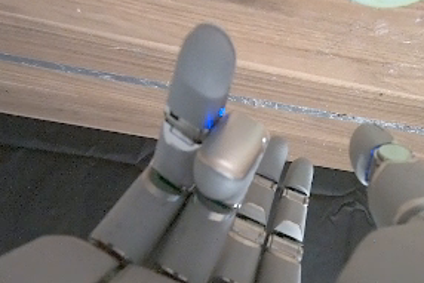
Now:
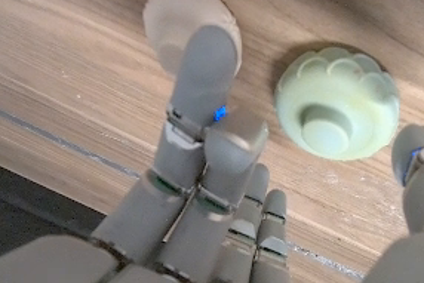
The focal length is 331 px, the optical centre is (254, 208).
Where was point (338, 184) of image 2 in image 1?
[388, 34]
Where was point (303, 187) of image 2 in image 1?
[345, 48]
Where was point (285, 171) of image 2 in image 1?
[326, 34]
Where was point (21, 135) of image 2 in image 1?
[18, 73]
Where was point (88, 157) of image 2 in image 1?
[97, 78]
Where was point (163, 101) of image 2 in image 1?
out of view
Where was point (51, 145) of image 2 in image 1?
[54, 76]
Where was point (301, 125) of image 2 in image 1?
out of view
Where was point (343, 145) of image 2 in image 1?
out of view
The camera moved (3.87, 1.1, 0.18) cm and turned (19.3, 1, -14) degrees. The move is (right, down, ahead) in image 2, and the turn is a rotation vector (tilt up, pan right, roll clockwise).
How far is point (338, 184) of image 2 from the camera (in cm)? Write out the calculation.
In image 1: (388, 34)
Lens distortion: small, but non-square pixels can throw off triangulation
Estimated depth ≈ 24.5 cm
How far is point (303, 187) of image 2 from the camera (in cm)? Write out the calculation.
In image 1: (345, 48)
Lens distortion: small, but non-square pixels can throw off triangulation
Estimated depth ≈ 26.7 cm
